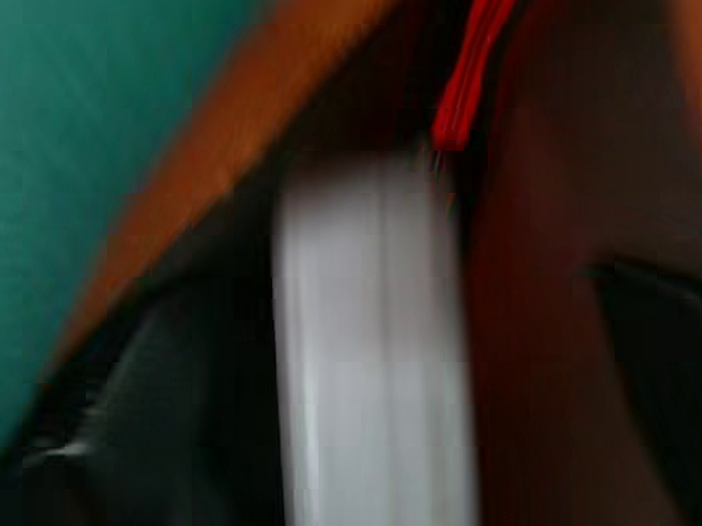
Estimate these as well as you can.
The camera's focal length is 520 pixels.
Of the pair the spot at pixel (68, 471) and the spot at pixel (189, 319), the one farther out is the spot at pixel (189, 319).
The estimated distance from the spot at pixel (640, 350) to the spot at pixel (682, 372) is 10 millimeters.
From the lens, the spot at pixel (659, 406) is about 79 millimeters away.
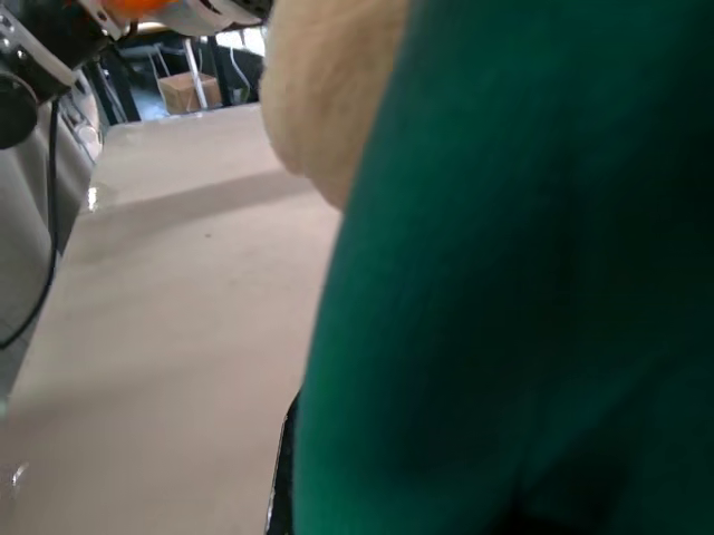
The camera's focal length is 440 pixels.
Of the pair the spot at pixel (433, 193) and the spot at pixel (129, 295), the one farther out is the spot at pixel (129, 295).
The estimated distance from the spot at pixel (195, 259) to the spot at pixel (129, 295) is 55 millimeters.
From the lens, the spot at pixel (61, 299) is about 315 millimeters away.
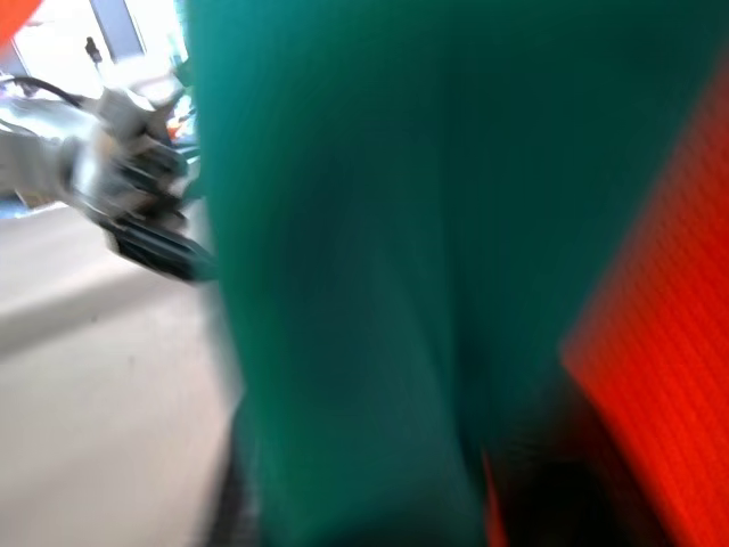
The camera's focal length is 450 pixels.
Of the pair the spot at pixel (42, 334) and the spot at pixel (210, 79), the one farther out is the spot at pixel (42, 334).
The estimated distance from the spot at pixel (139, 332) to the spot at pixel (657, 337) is 343 millimeters.
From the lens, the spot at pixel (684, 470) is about 64 millimeters away.
